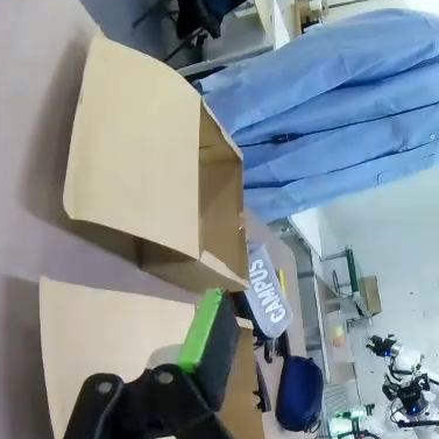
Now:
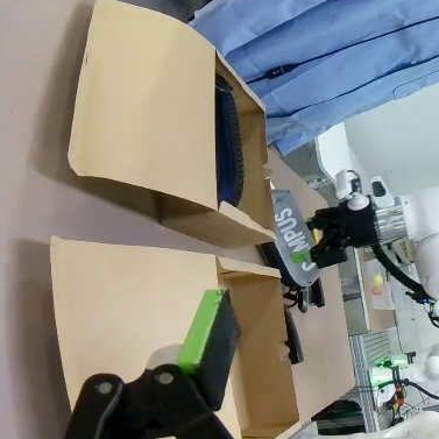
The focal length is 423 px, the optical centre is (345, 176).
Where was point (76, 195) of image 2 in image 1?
[64, 236]
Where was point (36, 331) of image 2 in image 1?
[21, 370]
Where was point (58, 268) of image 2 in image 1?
[48, 310]
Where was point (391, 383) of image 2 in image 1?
[351, 434]
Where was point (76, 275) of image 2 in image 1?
[64, 318]
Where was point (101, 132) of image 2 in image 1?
[93, 176]
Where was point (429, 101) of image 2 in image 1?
hidden
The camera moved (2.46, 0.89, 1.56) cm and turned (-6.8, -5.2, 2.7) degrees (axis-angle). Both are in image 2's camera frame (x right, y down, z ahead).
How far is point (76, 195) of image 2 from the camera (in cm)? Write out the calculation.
Same point in image 1: (64, 236)
Lens distortion: too large to triangulate
Depth by eye ≈ 35.7 cm
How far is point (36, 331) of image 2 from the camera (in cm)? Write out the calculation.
Same point in image 1: (21, 370)
Lens distortion: too large to triangulate
Depth by eye ≈ 26.8 cm
